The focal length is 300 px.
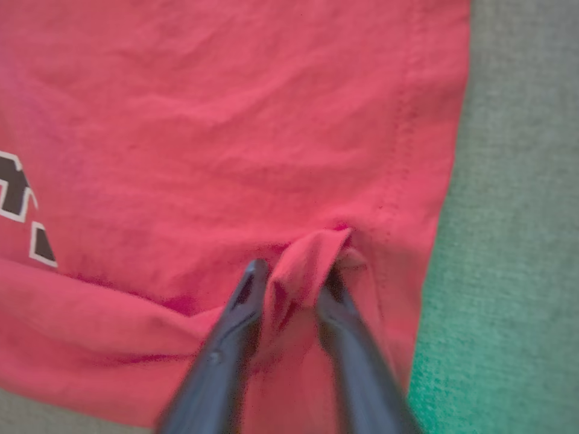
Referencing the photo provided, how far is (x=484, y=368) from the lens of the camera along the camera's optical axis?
97mm

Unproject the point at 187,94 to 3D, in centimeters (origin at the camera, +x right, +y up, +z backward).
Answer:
(-4.1, 5.0, -12.0)

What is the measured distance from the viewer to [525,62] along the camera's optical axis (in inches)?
3.77

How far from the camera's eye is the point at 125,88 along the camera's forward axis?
4.86 inches

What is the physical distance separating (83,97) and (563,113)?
0.588 ft

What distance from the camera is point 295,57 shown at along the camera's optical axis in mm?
111

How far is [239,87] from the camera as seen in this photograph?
0.116m

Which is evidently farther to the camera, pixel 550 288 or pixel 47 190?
pixel 47 190

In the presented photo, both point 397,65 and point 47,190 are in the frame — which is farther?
point 47,190

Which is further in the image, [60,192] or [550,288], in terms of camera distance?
[60,192]

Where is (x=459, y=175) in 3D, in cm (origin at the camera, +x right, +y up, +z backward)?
(5.6, 1.4, -9.9)

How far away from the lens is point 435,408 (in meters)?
0.101

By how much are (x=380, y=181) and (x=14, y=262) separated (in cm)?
15.5

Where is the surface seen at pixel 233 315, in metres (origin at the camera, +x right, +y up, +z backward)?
(-0.014, -0.025, -0.075)

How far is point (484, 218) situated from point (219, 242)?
0.090 meters

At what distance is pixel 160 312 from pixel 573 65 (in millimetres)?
161

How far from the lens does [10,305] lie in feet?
0.388

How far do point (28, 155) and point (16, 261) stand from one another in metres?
0.048

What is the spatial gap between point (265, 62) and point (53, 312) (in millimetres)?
127

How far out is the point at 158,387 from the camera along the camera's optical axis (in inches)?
4.39

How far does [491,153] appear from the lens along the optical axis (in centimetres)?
9.6
